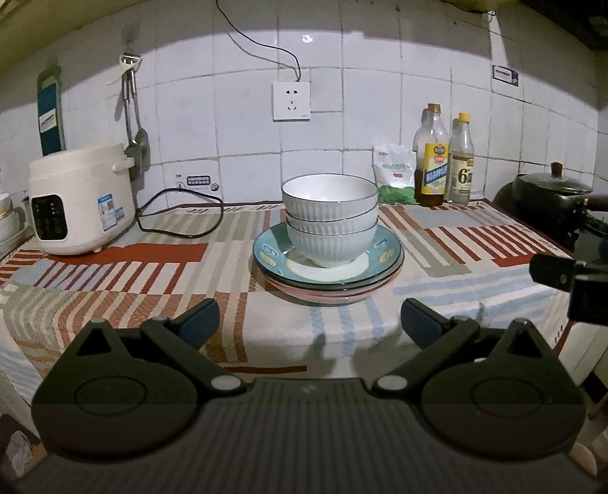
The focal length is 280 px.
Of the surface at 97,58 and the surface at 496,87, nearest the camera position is the surface at 97,58.
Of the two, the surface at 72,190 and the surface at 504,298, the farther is the surface at 72,190.
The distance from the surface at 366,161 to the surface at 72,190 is sixty-six centimetres.
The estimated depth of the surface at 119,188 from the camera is fifty-one centimetres.
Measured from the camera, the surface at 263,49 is fifty-five centimetres away.
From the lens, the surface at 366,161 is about sixty-nine centimetres away.
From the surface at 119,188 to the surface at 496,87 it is one hundred three centimetres.
